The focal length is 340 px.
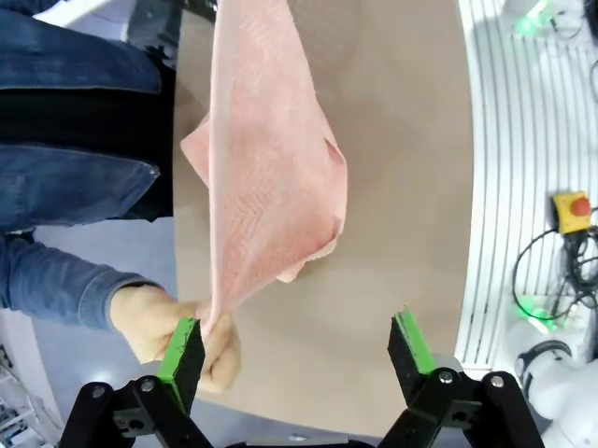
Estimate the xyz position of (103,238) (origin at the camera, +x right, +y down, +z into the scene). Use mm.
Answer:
(-1280, 63, 1979)

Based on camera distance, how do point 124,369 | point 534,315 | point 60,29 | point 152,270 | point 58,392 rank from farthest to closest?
point 58,392 → point 124,369 → point 152,270 → point 534,315 → point 60,29

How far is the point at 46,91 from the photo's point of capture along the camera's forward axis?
40.4 cm

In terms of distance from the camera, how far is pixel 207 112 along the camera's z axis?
65.8 cm

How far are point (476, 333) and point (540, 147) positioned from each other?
443 mm

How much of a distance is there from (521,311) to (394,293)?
0.324 meters

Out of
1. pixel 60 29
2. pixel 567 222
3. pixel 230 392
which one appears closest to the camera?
pixel 60 29

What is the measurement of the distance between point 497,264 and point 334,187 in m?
0.405

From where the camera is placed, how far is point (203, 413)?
6.258 feet

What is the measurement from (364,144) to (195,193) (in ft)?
1.175

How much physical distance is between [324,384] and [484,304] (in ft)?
1.284

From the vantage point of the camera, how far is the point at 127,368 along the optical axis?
6.848 feet

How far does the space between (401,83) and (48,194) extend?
2.061ft

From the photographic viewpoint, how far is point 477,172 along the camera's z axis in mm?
640

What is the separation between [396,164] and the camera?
56.0 centimetres

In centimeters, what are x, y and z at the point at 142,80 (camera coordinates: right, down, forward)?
(-31.4, -29.9, 59.0)

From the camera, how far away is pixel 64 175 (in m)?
0.461

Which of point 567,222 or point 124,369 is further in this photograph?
point 124,369

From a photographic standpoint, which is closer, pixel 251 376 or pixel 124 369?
pixel 251 376

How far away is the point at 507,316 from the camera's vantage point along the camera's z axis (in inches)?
25.48

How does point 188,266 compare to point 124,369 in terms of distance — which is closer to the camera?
point 188,266

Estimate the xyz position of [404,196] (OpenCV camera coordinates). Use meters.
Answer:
(0.182, -0.056, 0.562)

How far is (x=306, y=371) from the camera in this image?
659 mm
